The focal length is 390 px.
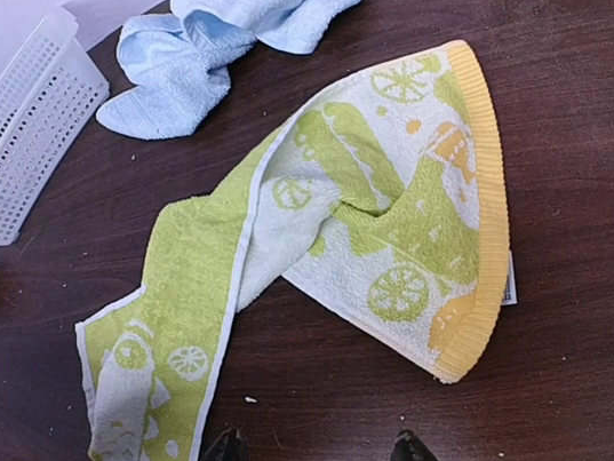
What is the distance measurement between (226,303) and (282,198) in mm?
81

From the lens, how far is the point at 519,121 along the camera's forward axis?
0.734 ft

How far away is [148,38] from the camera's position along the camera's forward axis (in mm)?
347

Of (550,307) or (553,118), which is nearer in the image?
(550,307)

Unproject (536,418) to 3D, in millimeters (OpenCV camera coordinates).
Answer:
(126, 102, 169)

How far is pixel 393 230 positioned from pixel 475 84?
125 millimetres

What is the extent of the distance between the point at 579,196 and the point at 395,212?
118 mm

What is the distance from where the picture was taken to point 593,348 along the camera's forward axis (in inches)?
6.55

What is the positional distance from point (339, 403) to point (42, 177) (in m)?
0.463

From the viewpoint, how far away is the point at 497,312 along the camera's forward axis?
0.606ft

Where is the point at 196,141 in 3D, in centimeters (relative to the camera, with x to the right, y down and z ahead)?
(-10.1, -8.2, 33.8)

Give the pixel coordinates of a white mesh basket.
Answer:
(8, 141)

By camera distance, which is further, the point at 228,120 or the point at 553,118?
the point at 228,120

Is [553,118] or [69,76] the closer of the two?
[553,118]

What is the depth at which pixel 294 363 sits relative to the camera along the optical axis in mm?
237

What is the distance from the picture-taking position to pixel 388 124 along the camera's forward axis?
25.9 centimetres

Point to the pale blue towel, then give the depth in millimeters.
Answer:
(225, 38), 310 millimeters

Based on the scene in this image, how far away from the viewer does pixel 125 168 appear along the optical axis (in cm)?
37.4

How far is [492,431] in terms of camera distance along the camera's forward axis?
176mm
